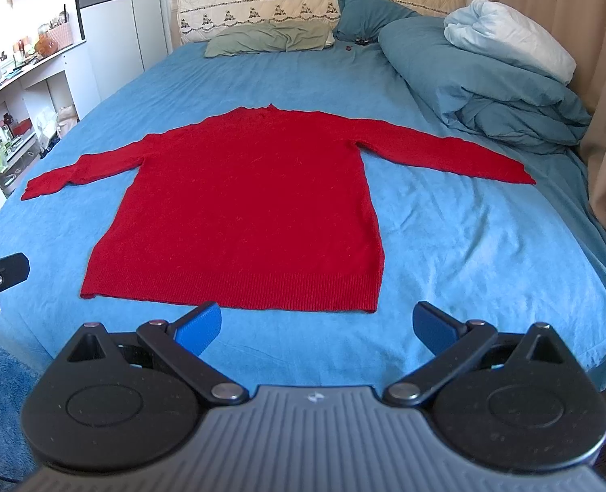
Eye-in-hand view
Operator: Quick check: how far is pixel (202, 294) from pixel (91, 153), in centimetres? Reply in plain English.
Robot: Straight-line distance, pixel (202, 294) to pixel (91, 153): 60.3 centimetres.
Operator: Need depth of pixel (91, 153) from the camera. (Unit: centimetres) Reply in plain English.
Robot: The distance from the camera to pixel (91, 153) comes out to 61.8 centimetres.
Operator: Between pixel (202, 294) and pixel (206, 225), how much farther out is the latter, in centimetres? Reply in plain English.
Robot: Along the viewing axis, pixel (206, 225) lies beyond pixel (202, 294) by 7.8 centimetres.
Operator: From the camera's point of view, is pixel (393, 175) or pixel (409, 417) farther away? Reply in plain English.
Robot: Between pixel (393, 175) and pixel (409, 417), the one that lies farther from the camera is pixel (393, 175).
